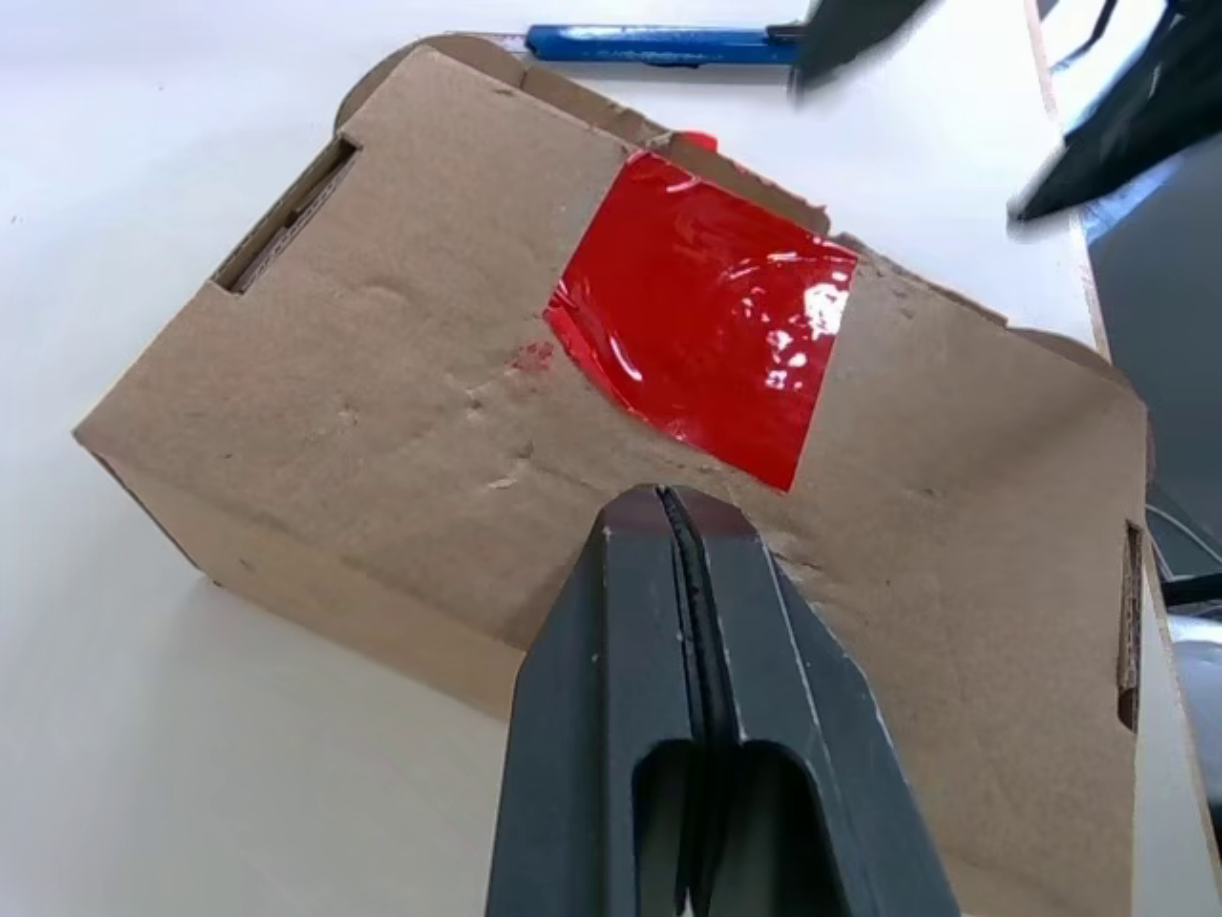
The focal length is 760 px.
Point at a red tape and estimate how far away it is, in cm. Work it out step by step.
Pixel: (707, 316)
Endpoints: (575, 250), (824, 375)
Size in the image = √((824 − 575)² + (375 − 250)²) = 279 px
Actual size ≈ 4.5 cm
Distance = focal length × actual size / size in the image = 760 × 4.5 / 279 = 12.3 cm
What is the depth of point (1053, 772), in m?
0.102
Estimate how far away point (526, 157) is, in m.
0.125
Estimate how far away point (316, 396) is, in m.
0.102
